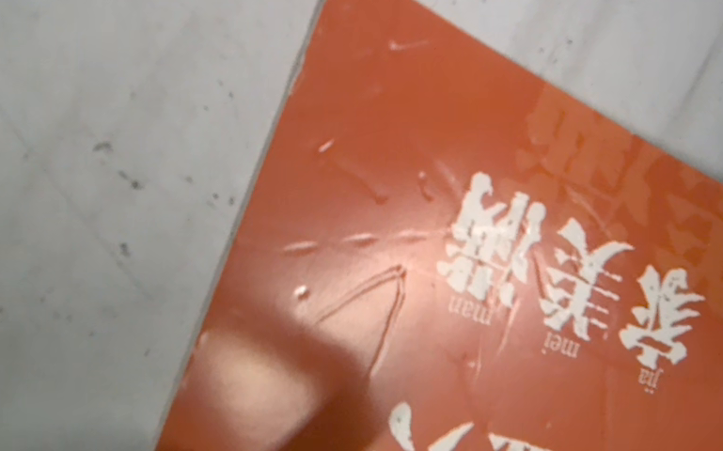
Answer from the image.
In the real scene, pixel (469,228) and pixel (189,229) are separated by 0.050 meters, point to point.
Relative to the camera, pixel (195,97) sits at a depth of 0.087 meters.
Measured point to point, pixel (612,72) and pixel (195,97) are 0.083 meters apart.
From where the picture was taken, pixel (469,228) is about 0.115 meters away.
